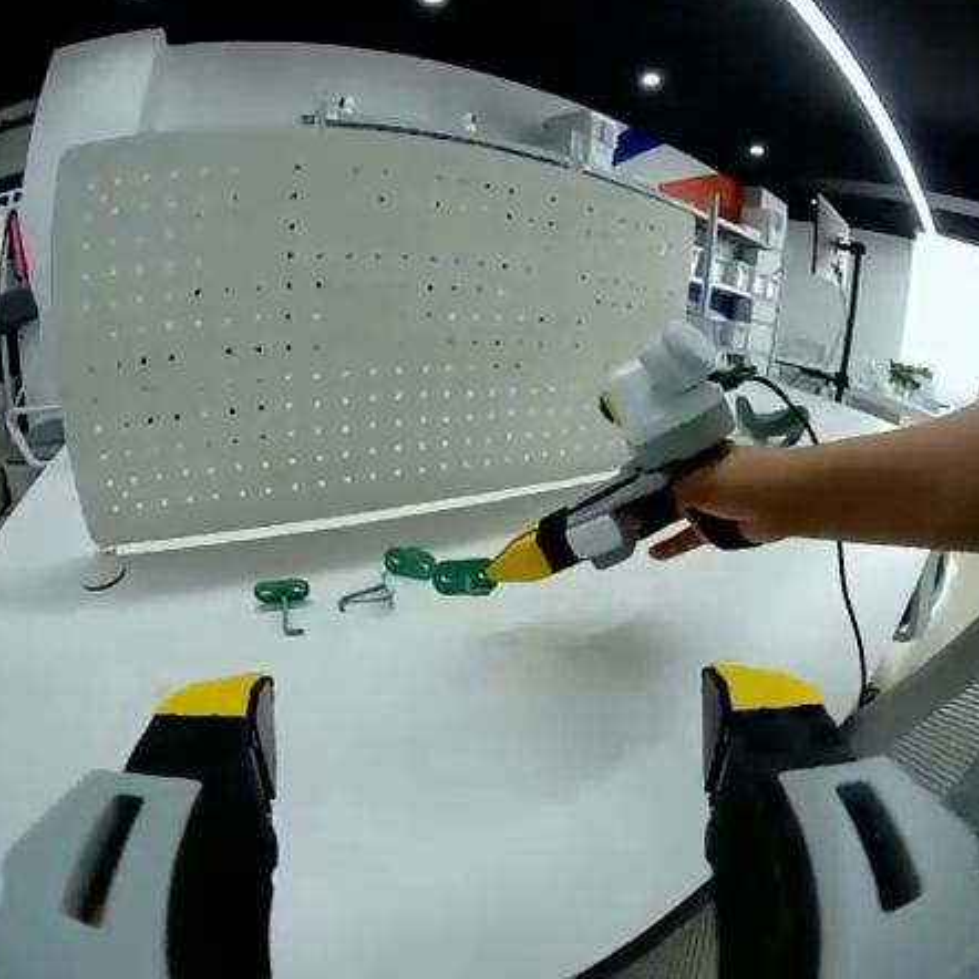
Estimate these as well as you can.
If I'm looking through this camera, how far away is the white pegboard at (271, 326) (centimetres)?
35.4 cm
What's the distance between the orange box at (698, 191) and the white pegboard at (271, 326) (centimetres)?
475.9 cm
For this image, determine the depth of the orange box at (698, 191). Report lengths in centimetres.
368.8 cm
